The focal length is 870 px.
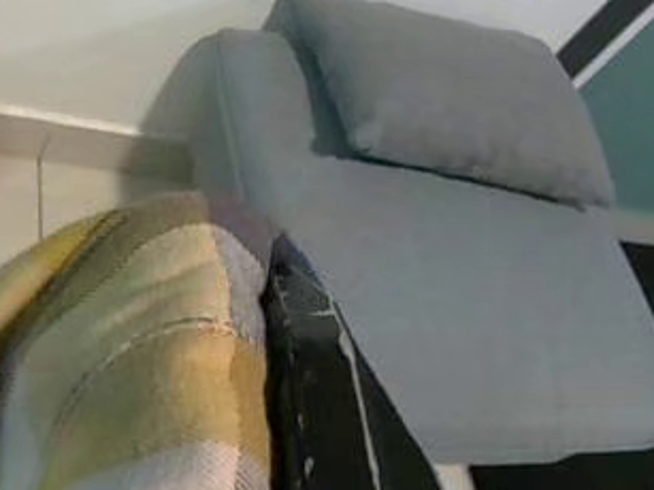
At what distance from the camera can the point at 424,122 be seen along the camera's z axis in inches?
37.66

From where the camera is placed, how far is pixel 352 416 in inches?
2.97

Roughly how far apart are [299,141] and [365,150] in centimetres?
8.5

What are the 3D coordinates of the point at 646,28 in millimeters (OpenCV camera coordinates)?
(459, -316, 1307)

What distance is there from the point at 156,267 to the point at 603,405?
3.314ft

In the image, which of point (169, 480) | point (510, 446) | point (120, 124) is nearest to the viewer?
point (169, 480)

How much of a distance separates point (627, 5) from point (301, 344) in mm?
1269

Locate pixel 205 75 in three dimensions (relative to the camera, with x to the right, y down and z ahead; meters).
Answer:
(-0.159, -0.221, 1.101)

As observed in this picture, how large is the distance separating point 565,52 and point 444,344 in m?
0.563

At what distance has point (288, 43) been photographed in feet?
3.525

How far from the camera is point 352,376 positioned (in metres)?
0.080

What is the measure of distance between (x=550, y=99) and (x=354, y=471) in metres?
1.100

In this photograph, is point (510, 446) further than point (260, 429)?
Yes

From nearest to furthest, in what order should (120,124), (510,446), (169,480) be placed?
1. (169,480)
2. (510,446)
3. (120,124)

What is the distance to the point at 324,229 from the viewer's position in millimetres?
928

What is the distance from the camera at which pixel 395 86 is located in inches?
37.54

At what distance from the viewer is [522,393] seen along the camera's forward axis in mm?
960

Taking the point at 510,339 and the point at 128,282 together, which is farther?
the point at 510,339

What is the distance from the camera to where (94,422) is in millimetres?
72

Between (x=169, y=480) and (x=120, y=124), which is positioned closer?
(x=169, y=480)

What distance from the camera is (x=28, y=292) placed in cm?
9.4

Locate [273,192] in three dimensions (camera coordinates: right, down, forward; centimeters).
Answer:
(-5.9, -5.7, 93.2)

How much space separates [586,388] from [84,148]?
2.398 ft
